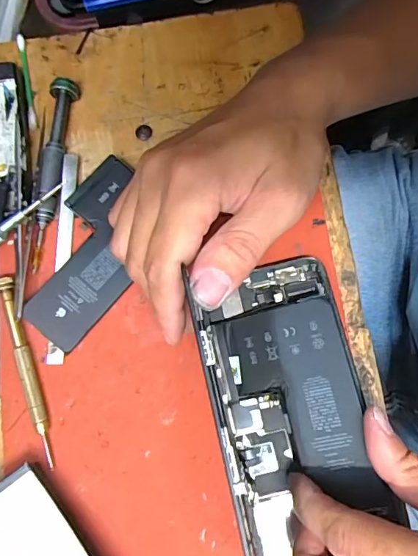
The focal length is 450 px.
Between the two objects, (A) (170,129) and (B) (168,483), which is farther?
(A) (170,129)

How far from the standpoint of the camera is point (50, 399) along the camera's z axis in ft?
0.849

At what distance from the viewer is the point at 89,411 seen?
259 millimetres

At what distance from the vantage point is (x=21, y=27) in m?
0.398

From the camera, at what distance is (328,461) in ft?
0.769

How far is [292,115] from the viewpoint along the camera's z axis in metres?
0.220

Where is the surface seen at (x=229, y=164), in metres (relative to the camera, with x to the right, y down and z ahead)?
(0.009, -0.050, 0.199)

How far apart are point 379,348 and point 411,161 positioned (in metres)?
0.183

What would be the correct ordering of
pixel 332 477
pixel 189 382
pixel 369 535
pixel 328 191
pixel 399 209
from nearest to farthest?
pixel 369 535
pixel 332 477
pixel 189 382
pixel 328 191
pixel 399 209

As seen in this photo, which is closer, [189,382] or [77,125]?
[189,382]

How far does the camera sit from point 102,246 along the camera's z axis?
26.9 centimetres

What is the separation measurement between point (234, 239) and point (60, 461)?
6.31 inches

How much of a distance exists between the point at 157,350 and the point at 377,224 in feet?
0.808

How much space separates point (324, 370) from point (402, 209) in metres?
0.229

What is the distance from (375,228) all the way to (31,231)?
289mm

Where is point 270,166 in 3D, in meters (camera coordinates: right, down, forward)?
(0.028, -0.051, 0.205)

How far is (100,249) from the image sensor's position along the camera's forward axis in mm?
269

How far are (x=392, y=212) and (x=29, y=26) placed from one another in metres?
0.368

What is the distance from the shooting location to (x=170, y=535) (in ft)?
0.811

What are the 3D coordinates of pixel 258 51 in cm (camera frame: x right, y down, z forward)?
(3.4, -15.4, 30.3)

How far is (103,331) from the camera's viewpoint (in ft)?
0.872

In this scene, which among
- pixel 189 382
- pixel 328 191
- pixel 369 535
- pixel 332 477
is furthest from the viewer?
pixel 328 191

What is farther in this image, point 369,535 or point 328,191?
point 328,191
